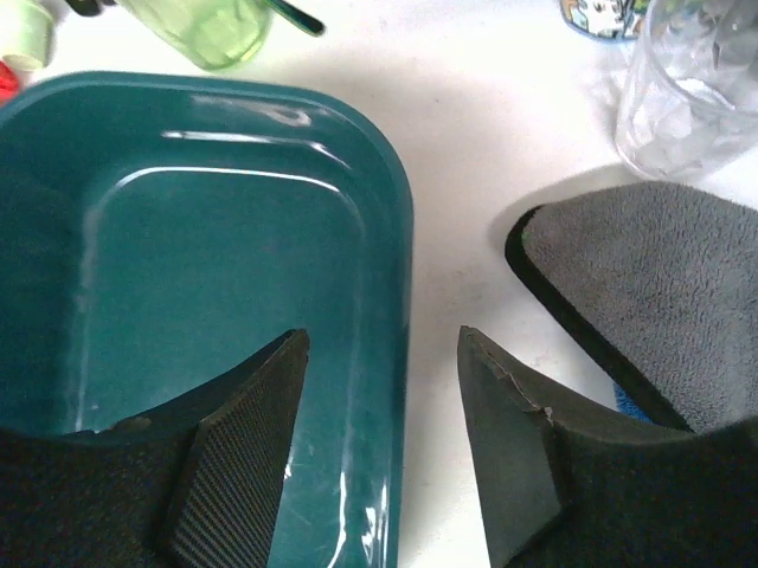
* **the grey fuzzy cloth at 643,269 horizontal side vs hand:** right
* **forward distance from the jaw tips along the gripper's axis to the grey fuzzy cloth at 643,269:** 1.5 in
